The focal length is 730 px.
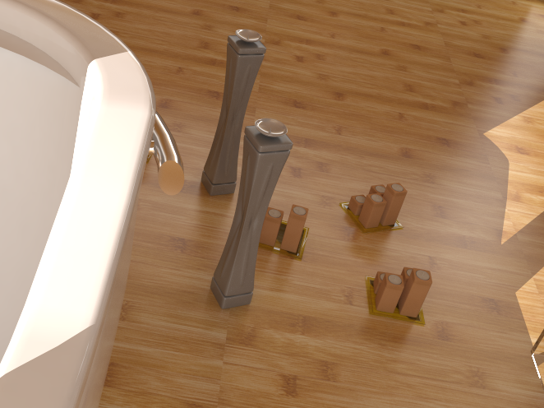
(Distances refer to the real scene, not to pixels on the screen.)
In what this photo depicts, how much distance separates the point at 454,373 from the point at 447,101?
57.1 inches

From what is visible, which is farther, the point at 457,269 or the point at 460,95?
the point at 460,95

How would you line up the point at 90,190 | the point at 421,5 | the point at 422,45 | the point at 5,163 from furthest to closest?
the point at 421,5 → the point at 422,45 → the point at 5,163 → the point at 90,190

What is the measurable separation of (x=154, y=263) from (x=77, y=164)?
877mm

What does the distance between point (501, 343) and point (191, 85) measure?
1355 mm

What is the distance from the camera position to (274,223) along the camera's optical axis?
6.21ft

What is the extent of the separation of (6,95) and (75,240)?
0.53 m

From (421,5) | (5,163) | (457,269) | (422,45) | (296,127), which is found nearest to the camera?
(5,163)

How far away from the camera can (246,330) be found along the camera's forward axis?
1677 millimetres

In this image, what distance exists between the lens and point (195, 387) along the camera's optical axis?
152 centimetres

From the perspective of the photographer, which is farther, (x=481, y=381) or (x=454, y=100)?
(x=454, y=100)

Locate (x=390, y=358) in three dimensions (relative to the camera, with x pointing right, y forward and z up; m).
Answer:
(0.27, 1.71, -0.36)

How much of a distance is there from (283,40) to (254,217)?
1616 millimetres

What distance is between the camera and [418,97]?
9.41 ft

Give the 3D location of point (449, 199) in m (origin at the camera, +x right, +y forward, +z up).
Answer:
(0.56, 2.31, 0.01)

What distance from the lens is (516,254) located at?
2147mm

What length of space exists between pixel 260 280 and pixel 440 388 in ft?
1.61

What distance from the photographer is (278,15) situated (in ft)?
10.7

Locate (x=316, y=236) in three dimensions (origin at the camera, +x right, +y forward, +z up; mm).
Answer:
(123, 2014, -89)

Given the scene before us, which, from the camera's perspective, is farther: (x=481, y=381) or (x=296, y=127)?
(x=296, y=127)

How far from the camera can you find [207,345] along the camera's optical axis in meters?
1.62

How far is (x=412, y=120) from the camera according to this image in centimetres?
270

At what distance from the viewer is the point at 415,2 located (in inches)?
149
